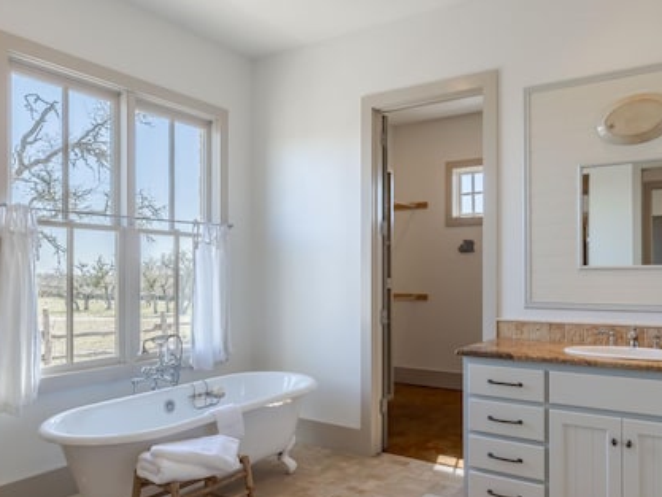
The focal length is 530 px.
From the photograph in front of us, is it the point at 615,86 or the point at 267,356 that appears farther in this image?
the point at 267,356

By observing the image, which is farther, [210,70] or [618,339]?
[210,70]

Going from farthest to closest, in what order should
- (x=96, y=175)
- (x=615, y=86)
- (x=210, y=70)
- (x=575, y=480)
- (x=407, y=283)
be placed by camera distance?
(x=407, y=283), (x=210, y=70), (x=96, y=175), (x=615, y=86), (x=575, y=480)

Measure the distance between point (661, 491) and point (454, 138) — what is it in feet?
13.9

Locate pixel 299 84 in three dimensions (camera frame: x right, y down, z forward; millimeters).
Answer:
(-227, -1238, 4156)

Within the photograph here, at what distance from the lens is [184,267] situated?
12.8 ft

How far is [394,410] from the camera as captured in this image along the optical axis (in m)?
4.90

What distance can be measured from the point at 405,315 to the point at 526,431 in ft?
12.0

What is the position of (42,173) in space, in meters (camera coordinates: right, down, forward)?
(-1.61, -0.41, 3.19)

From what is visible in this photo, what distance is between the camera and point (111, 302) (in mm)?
3474

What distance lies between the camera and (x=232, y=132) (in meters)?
4.27

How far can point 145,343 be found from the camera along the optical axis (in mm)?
3569

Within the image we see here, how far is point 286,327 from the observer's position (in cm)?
414

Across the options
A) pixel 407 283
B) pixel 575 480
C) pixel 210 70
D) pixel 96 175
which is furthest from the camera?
pixel 407 283

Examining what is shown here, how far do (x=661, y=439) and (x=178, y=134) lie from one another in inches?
138

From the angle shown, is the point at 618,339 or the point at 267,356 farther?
the point at 267,356

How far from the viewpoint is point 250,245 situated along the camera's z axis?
4.34 meters

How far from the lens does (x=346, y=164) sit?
12.6 feet

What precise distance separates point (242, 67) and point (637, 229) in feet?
10.3

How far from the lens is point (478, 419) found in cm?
253

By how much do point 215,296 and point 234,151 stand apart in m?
1.17

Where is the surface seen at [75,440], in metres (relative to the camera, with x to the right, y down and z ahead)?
(-1.11, 0.85, 2.42)

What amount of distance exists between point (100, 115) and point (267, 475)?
8.12 ft
